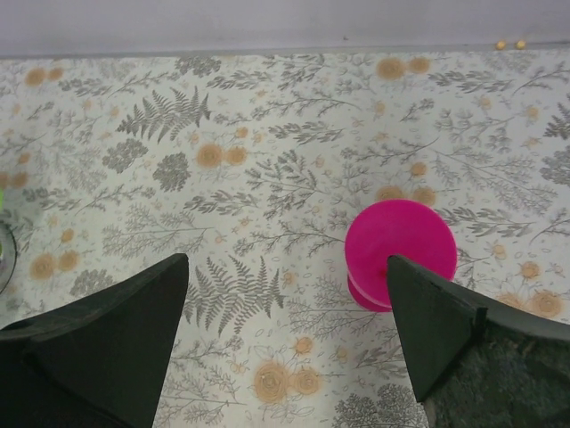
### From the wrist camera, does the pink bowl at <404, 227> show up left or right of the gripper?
right

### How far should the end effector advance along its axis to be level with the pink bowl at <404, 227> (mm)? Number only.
88

